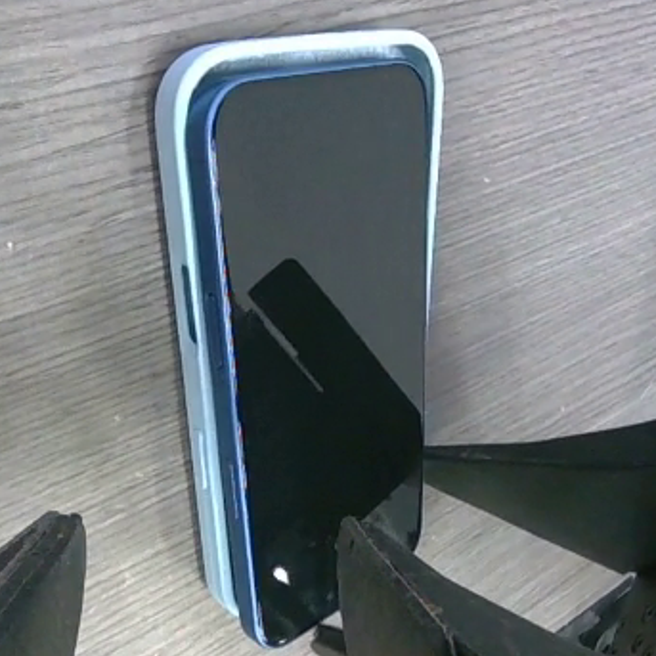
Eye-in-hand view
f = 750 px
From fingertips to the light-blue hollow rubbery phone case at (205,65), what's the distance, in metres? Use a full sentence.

The distance separating the light-blue hollow rubbery phone case from the fingertips is 0.093 m.

